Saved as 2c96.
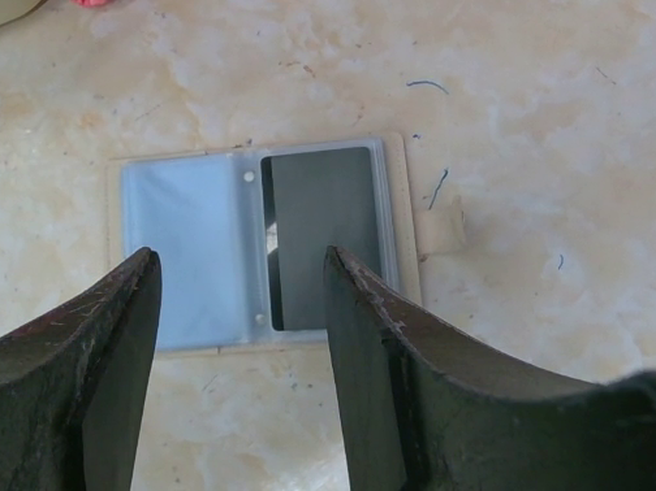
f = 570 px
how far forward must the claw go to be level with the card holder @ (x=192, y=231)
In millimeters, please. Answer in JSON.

{"answer_mm": 86}

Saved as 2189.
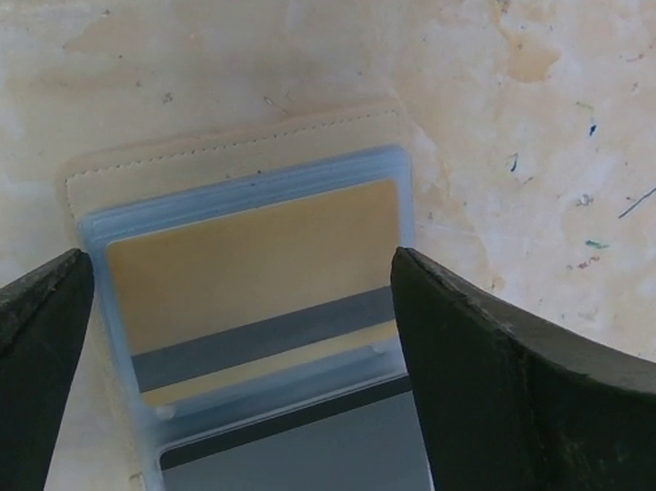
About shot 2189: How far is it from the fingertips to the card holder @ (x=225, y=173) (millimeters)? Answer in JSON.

{"answer_mm": 29}

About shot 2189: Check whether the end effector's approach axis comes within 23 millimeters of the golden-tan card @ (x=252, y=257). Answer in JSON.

{"answer": true}

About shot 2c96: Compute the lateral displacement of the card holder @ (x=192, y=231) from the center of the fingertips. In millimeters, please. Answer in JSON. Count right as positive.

{"right_mm": -28}

